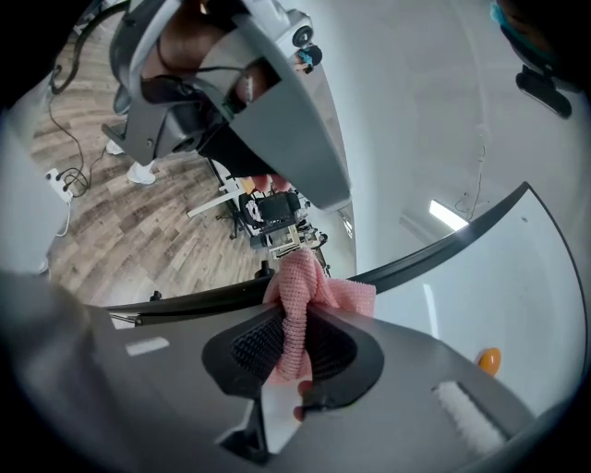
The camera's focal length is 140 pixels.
camera distance difference the spot at [368, 258] vs the spot at [238, 239] = 152 cm.
camera distance difference the spot at [356, 266] vs the spot at [367, 235] = 62 cm.
camera distance difference the spot at [283, 223] vs the spot at [256, 220] = 72 cm.
the spot at [367, 208] z-depth = 274 cm.
measured distance the spot at [356, 266] to the spot at [256, 220] = 316 cm.
